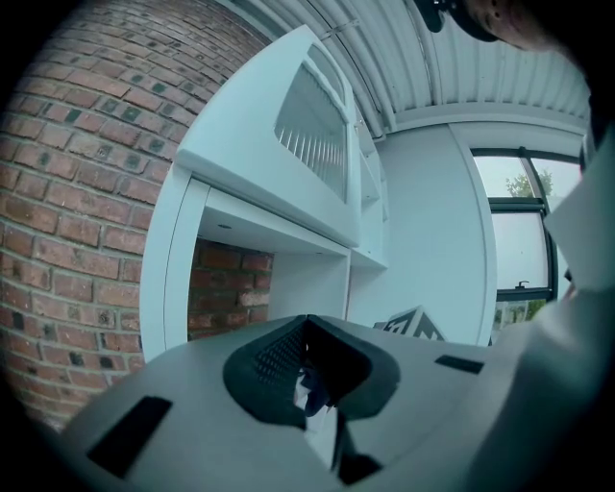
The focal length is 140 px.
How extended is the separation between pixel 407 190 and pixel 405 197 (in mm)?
73

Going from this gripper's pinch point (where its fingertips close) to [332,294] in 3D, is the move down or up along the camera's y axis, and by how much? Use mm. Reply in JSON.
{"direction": "down", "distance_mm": 48}

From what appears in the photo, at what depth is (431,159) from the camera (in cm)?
96.4

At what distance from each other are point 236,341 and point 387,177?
151.1 cm

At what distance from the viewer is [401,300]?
0.771 metres

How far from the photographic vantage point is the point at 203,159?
0.228 feet

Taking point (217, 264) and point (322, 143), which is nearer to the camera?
point (322, 143)

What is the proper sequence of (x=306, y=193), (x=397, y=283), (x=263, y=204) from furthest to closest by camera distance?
(x=397, y=283) → (x=306, y=193) → (x=263, y=204)

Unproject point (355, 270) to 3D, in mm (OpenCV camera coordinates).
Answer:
(333, 180, 961)

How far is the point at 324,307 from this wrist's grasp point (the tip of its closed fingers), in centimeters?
19.6

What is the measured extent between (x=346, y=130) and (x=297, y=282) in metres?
0.388

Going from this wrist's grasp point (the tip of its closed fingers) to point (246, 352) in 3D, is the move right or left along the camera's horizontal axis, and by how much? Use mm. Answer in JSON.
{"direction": "left", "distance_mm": 36}

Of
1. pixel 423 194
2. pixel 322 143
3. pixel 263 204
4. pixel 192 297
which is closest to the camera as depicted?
pixel 263 204

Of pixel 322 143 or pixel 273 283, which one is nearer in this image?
pixel 322 143

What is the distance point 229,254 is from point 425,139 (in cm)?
188.2

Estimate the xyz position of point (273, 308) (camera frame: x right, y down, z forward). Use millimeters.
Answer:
(-92, 179, 377)

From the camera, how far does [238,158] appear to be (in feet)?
0.289

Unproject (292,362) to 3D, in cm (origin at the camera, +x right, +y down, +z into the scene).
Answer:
(-1.0, 8.1, 8.3)

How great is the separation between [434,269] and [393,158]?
109.4 cm

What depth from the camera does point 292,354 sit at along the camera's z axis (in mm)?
83

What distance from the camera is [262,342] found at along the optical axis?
0.215 feet

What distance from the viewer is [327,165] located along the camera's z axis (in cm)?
20.2

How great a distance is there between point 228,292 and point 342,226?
36.3 cm

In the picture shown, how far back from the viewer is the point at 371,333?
73mm

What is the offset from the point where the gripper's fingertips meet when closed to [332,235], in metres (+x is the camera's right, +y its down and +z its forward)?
(0.030, -0.066, 0.104)

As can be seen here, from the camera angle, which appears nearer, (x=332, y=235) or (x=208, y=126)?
(x=208, y=126)

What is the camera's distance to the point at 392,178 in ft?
3.731
